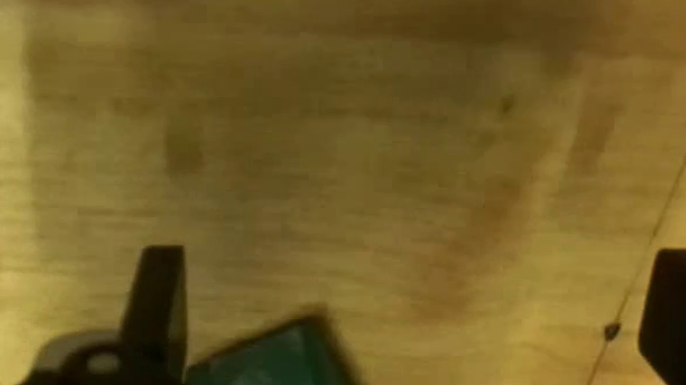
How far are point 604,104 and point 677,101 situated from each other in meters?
0.017

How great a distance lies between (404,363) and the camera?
22.9 cm

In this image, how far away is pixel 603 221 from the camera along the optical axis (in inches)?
8.63

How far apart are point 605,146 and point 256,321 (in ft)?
0.312

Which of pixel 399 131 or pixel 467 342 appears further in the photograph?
pixel 467 342

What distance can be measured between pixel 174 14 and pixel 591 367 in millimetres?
150

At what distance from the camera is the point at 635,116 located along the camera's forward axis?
0.207 meters

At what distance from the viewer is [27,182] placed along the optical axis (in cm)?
18.6

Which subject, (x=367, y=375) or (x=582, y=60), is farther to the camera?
(x=367, y=375)

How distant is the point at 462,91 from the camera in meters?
0.196

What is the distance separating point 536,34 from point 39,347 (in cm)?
14.0

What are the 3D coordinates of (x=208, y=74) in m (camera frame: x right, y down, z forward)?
(-0.029, -0.025, 0.183)

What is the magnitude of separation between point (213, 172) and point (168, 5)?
0.039 meters

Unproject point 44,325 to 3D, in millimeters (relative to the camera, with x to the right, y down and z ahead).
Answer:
(-74, 33, 203)

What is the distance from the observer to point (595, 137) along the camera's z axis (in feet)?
0.681

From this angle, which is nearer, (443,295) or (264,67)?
(264,67)

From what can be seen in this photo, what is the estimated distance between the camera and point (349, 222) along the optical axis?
206 millimetres

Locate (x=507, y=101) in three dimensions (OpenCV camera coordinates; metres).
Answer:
(0.037, -0.021, 0.199)

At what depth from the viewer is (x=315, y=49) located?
185 mm

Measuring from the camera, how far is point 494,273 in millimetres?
220
